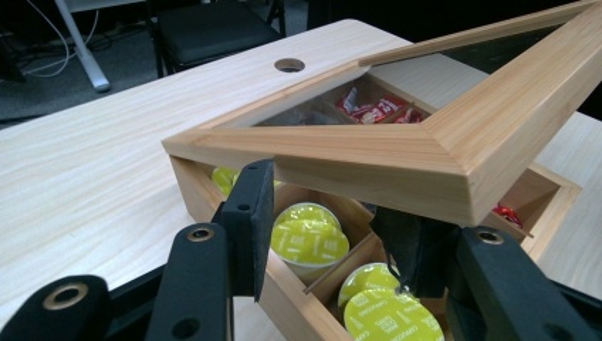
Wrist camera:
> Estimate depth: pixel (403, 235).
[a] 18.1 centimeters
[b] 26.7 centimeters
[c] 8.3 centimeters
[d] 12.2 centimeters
c
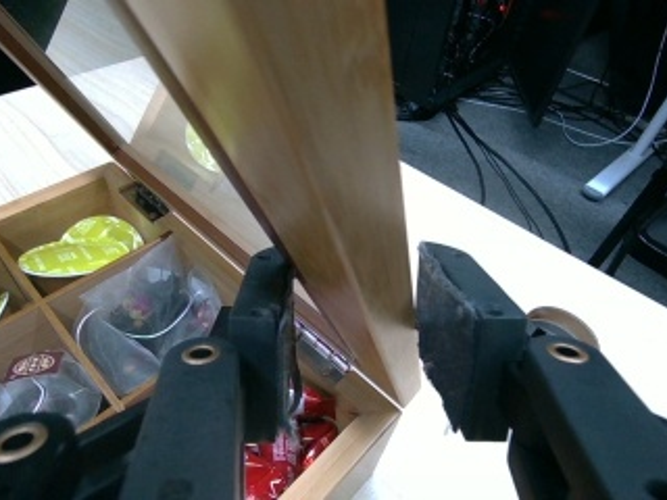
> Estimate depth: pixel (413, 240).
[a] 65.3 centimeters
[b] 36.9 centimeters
b
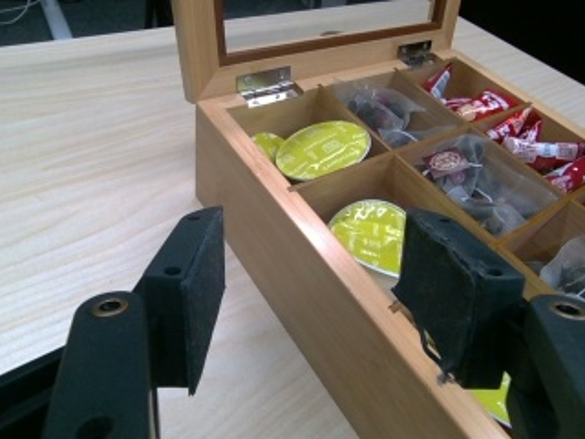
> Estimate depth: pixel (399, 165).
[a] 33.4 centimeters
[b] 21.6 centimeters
b
